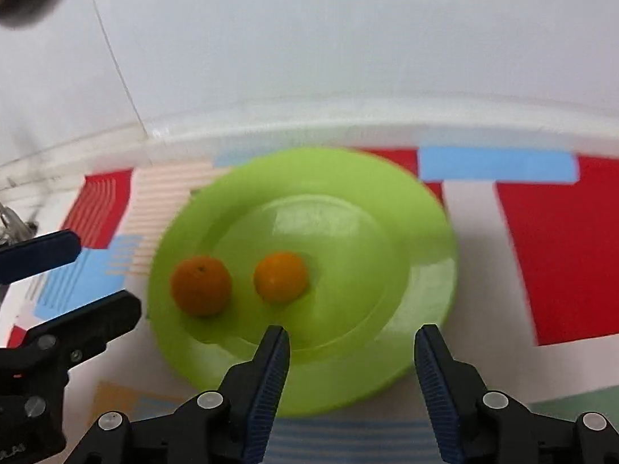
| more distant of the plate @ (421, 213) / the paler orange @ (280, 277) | plate |
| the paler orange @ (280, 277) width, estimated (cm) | 3.6 |
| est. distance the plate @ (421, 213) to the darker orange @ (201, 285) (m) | 0.157 |
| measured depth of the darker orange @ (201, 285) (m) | 0.199 |
